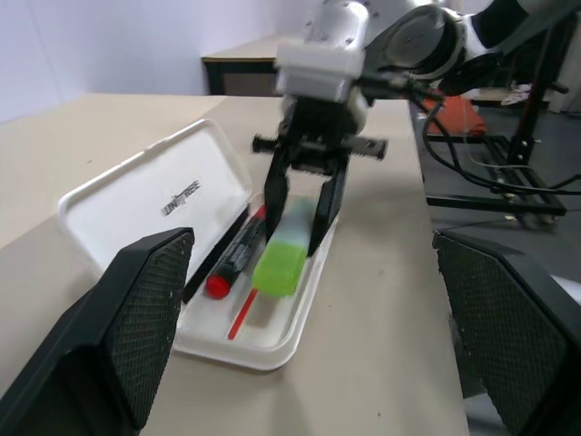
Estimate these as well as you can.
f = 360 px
- width across the pale green highlighter at x=280, y=262: 1 inch
- the red marker at x=239, y=257 distance from lens: 11 inches
